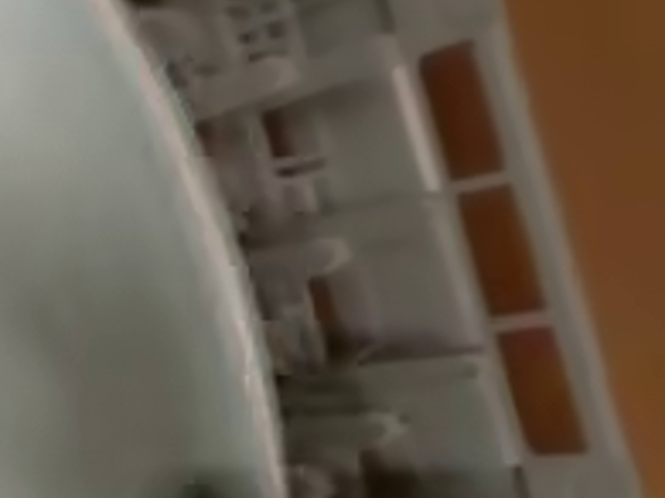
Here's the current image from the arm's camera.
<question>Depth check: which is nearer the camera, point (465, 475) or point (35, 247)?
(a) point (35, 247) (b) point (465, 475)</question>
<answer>a</answer>
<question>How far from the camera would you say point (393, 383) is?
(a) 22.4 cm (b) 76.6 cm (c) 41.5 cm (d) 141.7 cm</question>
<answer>c</answer>
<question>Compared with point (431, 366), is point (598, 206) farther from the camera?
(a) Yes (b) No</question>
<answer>a</answer>
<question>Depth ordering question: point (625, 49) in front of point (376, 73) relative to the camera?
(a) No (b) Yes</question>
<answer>a</answer>
